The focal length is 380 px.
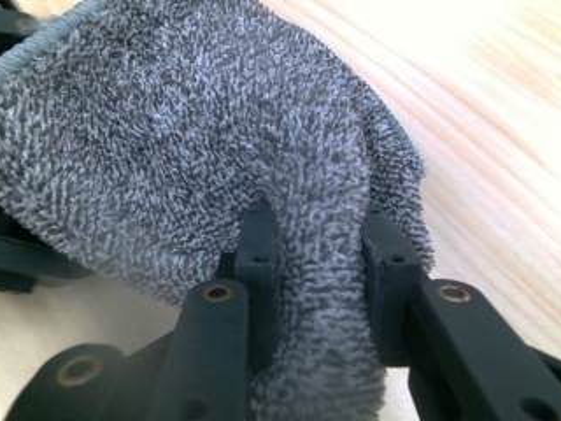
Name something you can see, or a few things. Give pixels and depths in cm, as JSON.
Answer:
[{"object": "sock", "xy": [172, 132], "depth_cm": 10.2}]

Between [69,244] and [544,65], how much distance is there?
22.1 centimetres

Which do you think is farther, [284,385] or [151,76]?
[151,76]

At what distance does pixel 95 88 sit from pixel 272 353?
0.080 m

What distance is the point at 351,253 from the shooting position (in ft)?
0.272

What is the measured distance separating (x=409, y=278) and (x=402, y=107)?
12.4 centimetres

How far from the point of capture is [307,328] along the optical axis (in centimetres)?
7.6

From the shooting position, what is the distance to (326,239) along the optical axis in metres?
0.084

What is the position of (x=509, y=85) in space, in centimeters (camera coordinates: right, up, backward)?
(11.0, 6.1, -18.3)

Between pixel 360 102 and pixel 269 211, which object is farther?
pixel 360 102

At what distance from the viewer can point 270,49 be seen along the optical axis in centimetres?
11.7

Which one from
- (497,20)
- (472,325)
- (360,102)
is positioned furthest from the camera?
(497,20)

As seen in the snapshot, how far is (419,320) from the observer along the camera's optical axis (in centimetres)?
6.9

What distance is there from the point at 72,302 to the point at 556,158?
208 millimetres

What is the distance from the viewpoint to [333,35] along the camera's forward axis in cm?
19.4

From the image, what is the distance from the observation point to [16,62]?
93 mm

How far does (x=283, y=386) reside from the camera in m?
0.073

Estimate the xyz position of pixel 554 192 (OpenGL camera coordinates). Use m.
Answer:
(0.116, 0.008, -0.161)
